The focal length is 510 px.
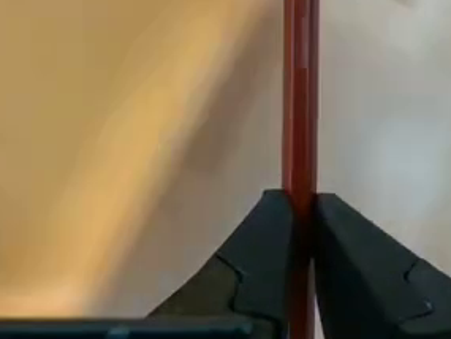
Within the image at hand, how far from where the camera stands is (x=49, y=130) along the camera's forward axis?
21.7 centimetres

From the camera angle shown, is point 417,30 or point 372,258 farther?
point 417,30

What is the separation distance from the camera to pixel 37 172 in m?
0.215

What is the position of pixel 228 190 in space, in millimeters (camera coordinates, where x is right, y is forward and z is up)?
(2, 213, -8)

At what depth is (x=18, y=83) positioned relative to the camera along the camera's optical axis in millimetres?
222

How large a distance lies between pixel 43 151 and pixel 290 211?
0.494 ft

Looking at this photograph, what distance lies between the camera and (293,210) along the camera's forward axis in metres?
0.096

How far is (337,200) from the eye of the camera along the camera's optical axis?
99 millimetres

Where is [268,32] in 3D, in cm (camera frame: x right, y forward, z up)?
(1.9, 22.3, 6.1)

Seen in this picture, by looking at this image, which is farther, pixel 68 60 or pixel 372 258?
pixel 68 60

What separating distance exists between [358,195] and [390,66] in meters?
0.059

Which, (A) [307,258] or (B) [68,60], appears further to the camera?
(B) [68,60]

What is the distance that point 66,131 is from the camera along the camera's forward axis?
21.6 centimetres

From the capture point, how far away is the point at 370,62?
0.219 m

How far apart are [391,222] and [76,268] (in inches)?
5.01

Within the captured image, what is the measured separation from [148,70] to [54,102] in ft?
0.135

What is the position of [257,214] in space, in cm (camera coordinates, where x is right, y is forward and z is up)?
(0.6, 9.2, -0.8)

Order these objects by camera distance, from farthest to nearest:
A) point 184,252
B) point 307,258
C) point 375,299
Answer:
point 184,252, point 307,258, point 375,299

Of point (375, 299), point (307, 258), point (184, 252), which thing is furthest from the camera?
point (184, 252)

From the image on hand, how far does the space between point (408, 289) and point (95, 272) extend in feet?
0.536

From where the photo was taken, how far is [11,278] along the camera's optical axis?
21.0 centimetres

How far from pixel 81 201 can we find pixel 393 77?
14.1 cm

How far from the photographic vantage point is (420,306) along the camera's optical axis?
0.199 ft
